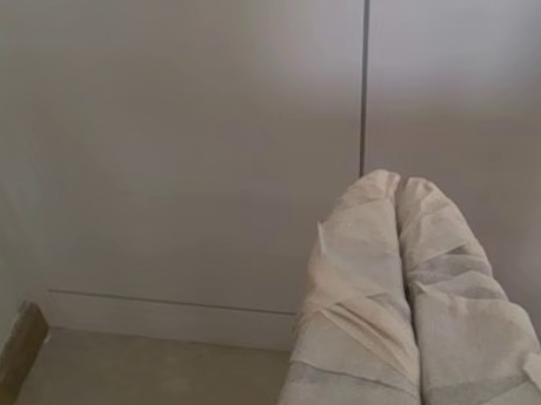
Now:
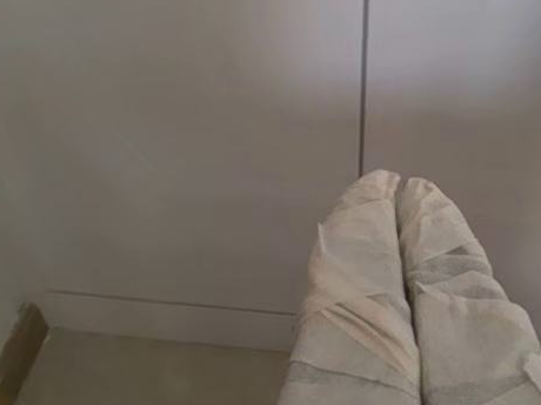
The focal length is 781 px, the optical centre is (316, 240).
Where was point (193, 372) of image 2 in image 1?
[194, 372]
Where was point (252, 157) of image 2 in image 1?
[252, 158]
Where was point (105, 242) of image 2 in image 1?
[106, 242]
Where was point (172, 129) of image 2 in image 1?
[173, 130]
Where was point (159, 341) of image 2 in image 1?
[160, 340]
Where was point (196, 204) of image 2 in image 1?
[197, 205]
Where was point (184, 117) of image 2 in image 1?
[184, 118]
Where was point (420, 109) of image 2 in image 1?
[420, 110]
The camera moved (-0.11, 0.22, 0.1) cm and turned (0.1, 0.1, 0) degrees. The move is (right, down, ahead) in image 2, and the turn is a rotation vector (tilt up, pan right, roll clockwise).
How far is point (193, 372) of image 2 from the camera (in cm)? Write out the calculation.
In image 1: (194, 372)
Lens distortion: small
Corrected for the turn = (194, 372) rotated by (-0.1, -0.1, 0) degrees = (193, 373)
Disparity in y = 373 - 372 = 1 px, too small to triangulate
Depth ≈ 116.2 cm
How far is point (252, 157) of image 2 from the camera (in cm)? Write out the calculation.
In image 1: (252, 158)
Lens distortion: small
Corrected for the turn = (252, 158) rotated by (-0.1, -0.1, 0) degrees = (251, 159)
Disparity in y = 159 - 157 = 2 px, too small to triangulate
Depth ≈ 88.0 cm
